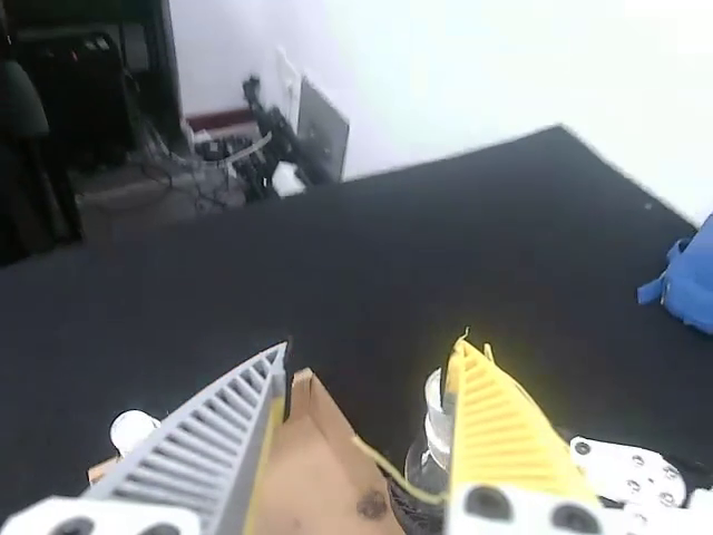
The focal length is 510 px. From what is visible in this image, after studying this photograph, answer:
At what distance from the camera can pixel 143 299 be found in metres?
0.460

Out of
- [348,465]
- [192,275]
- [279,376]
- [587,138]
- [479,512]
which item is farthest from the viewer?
[587,138]

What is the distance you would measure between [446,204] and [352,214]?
115 millimetres

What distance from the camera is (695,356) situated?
0.474 meters

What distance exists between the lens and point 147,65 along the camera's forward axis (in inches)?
67.72

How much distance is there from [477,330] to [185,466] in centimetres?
41.5

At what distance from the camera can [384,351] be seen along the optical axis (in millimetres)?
445

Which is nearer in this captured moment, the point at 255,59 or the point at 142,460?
the point at 142,460

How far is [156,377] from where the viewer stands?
0.406m

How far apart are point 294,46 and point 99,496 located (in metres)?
1.654

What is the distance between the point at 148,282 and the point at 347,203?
0.230 m

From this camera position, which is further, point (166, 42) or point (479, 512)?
point (166, 42)

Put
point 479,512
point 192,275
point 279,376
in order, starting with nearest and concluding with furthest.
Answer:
point 479,512 < point 279,376 < point 192,275

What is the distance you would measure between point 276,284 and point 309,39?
118.4cm

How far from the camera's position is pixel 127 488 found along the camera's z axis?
0.078 metres

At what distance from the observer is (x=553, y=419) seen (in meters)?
0.416

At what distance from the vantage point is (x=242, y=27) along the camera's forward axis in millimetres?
1748

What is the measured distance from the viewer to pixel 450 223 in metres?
0.573

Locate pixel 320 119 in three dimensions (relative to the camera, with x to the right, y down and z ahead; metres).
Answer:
(-0.071, -0.433, 1.562)

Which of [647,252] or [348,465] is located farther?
[647,252]

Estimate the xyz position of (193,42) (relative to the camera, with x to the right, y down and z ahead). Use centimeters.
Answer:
(-51.1, -74.0, 173.2)

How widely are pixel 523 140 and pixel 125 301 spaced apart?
0.549 metres

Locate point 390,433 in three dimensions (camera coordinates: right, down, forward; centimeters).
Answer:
(3.7, 13.4, 39.4)
